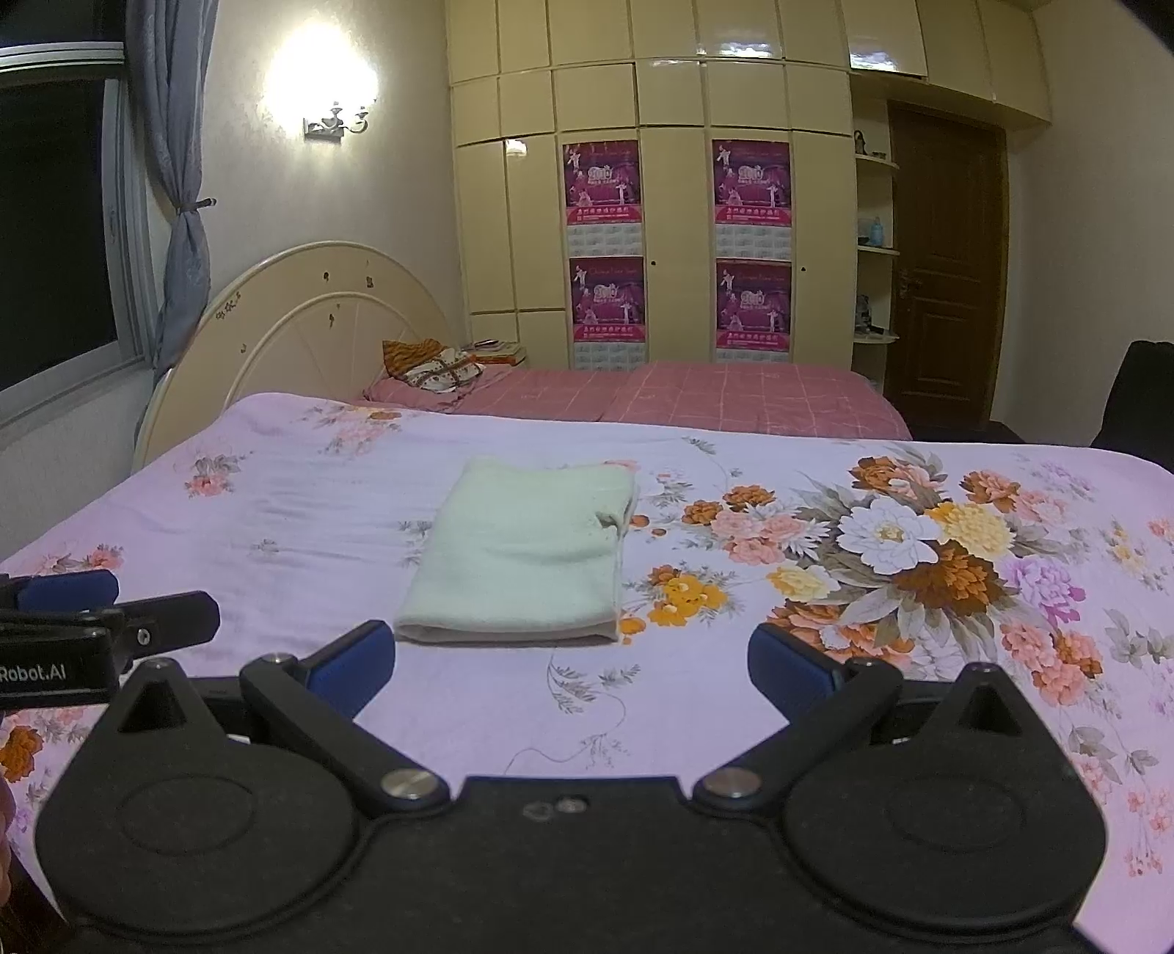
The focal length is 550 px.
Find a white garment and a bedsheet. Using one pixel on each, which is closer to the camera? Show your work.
White garment: at (519, 561), depth ≈ 46.6 cm
Bedsheet: at (756, 398), depth ≈ 174.4 cm
Compare the depths: 46.6 < 174.4
Answer: white garment
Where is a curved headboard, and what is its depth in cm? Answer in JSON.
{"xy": [307, 323], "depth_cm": 163.0}
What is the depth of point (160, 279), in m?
1.076
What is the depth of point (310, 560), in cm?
53.4
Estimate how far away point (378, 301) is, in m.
2.008
